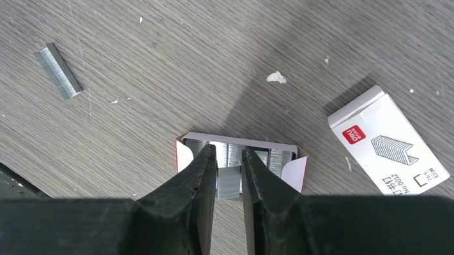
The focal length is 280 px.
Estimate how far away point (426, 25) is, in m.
0.126
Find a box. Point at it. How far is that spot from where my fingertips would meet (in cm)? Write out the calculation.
Where the fingertips would meet: at (227, 154), depth ≈ 14.9 cm
Box: at (378, 136), depth ≈ 13.2 cm
Ahead = object depth − fingertip depth = 13.2 − 14.9 = -1.7 cm
Right of the fingertips ≈ 7.3 cm
Down from the fingertips ≈ -1.0 cm
Total distance = √(ahead² + right² + down²) = √((-1.7)² + 7.3² + (-1.0)²) = 7.6 cm
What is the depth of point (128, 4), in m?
0.153
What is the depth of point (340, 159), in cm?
15.9
